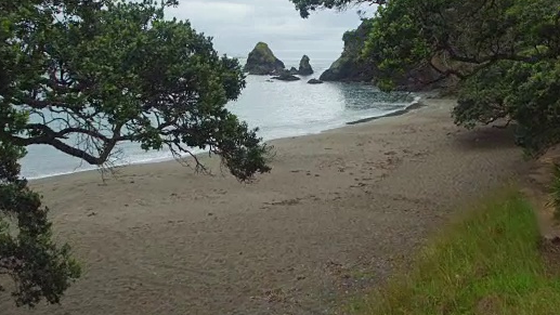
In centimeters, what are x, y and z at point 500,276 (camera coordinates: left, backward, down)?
(-250, -644, 135)

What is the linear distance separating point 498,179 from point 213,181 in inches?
373

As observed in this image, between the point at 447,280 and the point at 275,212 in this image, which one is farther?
the point at 275,212

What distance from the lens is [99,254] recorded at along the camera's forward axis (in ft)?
41.7

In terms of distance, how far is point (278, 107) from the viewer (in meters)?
56.1

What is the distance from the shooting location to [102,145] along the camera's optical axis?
7.98 metres

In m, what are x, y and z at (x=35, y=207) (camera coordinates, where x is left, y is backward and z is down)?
(3.87, -9.10, 0.79)

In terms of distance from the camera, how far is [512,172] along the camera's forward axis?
17.3m

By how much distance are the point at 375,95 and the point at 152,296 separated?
185 feet

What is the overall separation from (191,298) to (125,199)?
8903mm

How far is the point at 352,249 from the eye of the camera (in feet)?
38.9

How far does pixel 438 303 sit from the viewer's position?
6313 millimetres

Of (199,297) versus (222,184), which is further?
(222,184)

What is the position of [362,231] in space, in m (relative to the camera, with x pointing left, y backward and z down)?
(-1.91, -13.22, 1.71)

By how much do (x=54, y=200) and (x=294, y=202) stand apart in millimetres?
7816

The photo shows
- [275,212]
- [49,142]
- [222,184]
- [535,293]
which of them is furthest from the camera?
[222,184]

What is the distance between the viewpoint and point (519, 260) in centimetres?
673

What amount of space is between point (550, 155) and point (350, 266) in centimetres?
905

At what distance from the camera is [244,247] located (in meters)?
12.6

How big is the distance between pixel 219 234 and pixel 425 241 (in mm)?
5184

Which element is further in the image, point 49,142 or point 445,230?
point 445,230

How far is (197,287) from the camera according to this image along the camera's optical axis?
10.4m

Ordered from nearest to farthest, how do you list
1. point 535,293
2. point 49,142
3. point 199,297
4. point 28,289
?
point 535,293
point 49,142
point 28,289
point 199,297
